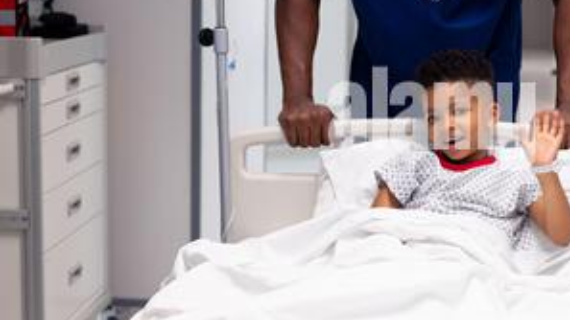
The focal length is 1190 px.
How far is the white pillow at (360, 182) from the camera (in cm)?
219.9
